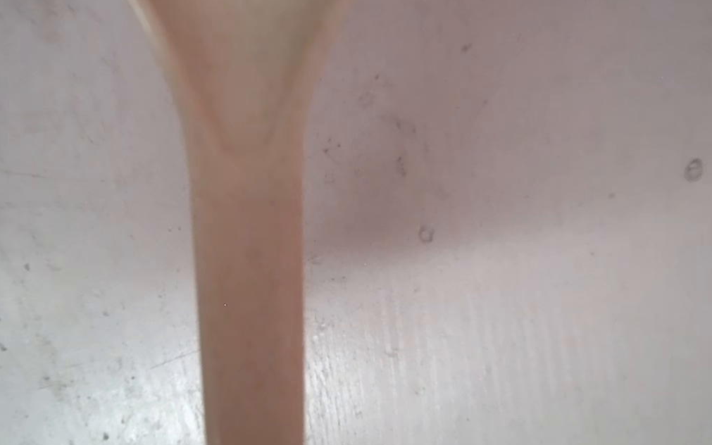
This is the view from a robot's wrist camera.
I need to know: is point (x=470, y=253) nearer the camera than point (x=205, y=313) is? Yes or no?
no

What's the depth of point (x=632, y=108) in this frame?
15.6 cm

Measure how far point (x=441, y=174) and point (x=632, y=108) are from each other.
5.5 cm

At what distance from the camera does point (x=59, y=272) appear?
13.7 cm

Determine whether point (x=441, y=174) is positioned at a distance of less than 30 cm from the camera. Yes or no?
yes

